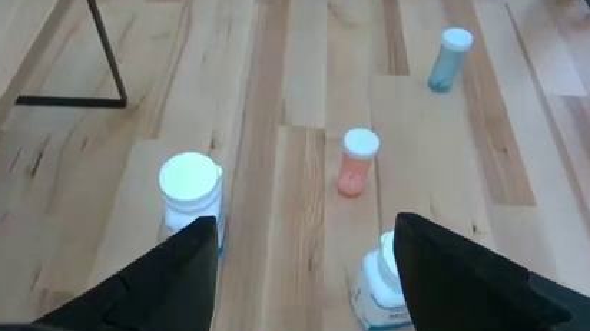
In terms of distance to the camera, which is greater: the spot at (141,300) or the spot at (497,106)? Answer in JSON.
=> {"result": "spot at (497,106)"}
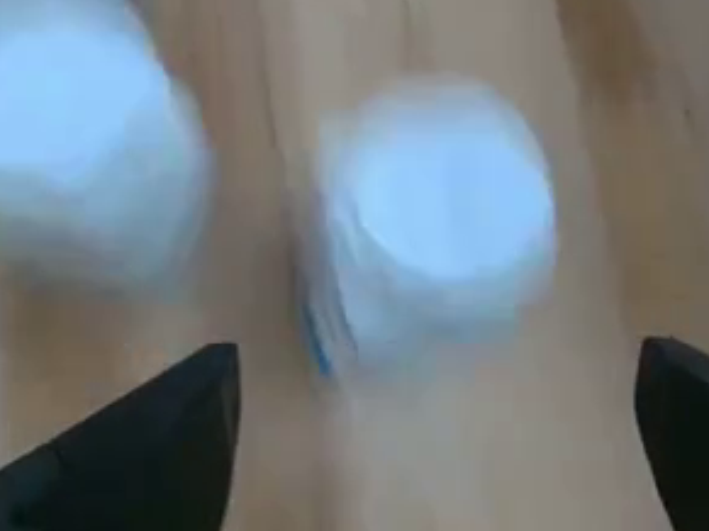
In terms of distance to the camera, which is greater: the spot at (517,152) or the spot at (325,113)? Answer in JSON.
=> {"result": "spot at (325,113)"}
